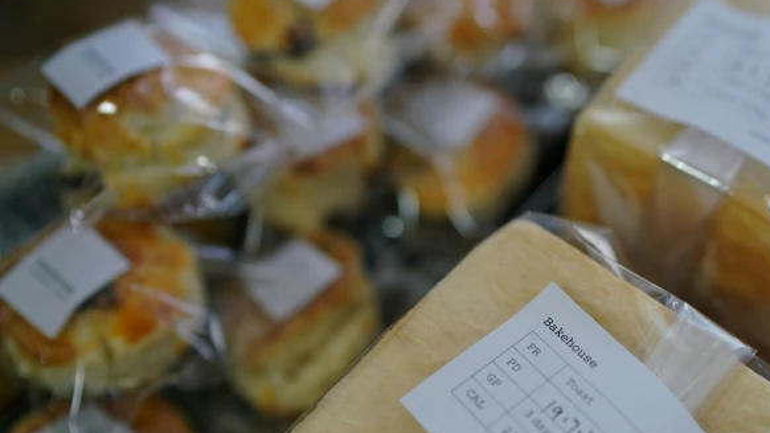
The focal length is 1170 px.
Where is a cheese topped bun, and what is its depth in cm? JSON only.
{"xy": [156, 126], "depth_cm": 37.6}
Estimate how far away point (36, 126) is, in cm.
40.4
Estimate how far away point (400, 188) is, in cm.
48.4
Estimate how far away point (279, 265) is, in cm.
42.7
